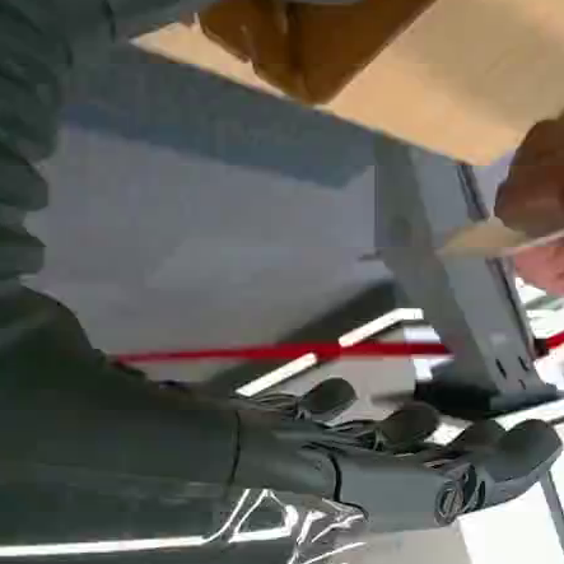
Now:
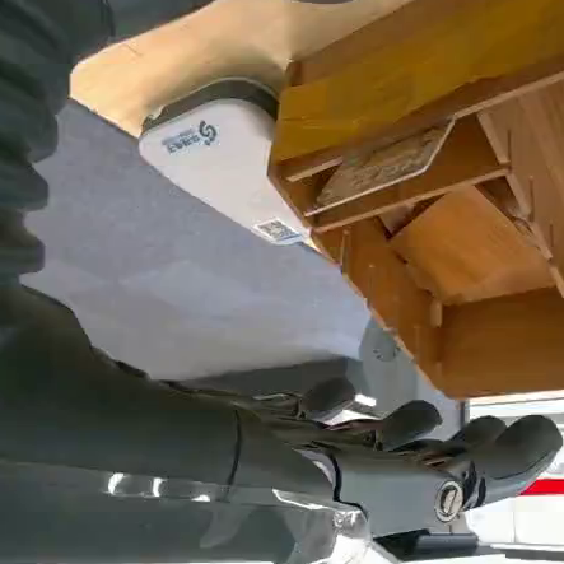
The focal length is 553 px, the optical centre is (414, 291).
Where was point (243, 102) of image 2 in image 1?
out of view
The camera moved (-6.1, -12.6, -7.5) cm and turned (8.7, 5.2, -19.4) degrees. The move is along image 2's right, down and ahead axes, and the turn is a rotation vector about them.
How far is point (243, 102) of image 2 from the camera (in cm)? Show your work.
Match in image 1: out of view, so can't triangulate
Depth by eye ≈ 27.7 cm
